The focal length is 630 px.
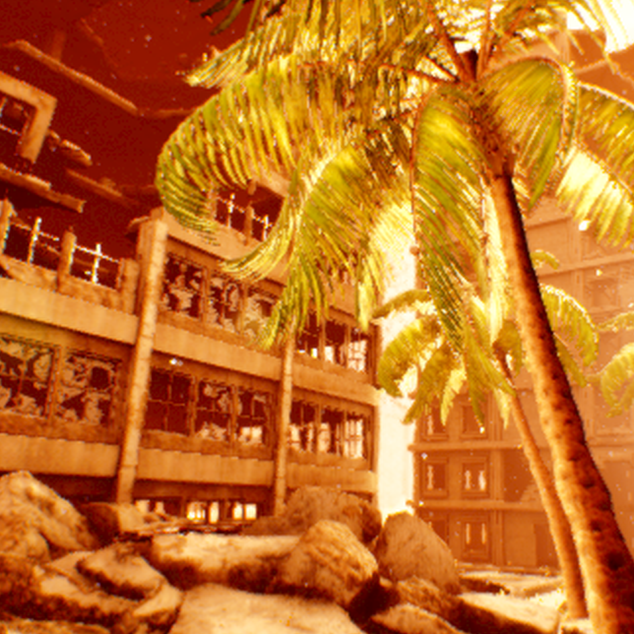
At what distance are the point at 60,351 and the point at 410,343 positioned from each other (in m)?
9.57

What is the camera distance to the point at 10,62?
20633mm

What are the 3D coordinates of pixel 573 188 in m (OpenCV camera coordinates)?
(2.83, -1.40, 6.60)

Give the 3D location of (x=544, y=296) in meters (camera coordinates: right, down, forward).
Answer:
(6.44, -0.57, 17.05)

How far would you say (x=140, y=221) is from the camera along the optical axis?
17.1 meters

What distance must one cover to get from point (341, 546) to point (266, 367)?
28.4ft

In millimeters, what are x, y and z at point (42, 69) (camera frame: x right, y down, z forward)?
(-8419, -7715, 20817)

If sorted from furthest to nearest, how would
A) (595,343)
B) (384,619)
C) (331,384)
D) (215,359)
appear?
(331,384) → (215,359) → (595,343) → (384,619)

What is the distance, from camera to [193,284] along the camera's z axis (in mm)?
20727

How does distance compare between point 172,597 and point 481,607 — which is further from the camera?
point 481,607

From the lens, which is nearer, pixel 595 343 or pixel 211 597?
pixel 211 597

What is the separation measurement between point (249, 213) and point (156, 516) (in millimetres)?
9303

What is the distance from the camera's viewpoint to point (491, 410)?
111 feet

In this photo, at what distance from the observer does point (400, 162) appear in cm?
693

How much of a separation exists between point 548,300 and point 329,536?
9.76m

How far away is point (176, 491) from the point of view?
15805 mm

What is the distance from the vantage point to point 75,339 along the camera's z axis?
47.2 ft

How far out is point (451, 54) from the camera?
5.75 meters

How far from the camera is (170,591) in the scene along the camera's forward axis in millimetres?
8278

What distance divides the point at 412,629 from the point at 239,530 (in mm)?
3868

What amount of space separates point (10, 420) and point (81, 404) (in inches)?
383

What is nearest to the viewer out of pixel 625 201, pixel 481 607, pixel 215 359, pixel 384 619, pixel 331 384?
pixel 625 201

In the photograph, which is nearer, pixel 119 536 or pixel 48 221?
pixel 119 536
